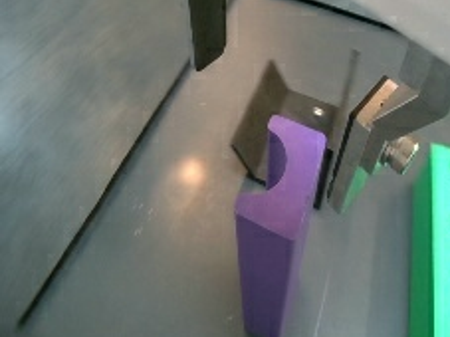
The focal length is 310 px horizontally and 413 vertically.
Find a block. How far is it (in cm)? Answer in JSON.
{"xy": [272, 226], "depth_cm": 15.9}
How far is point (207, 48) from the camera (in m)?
0.15
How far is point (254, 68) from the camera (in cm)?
44.8
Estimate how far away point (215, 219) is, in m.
0.34
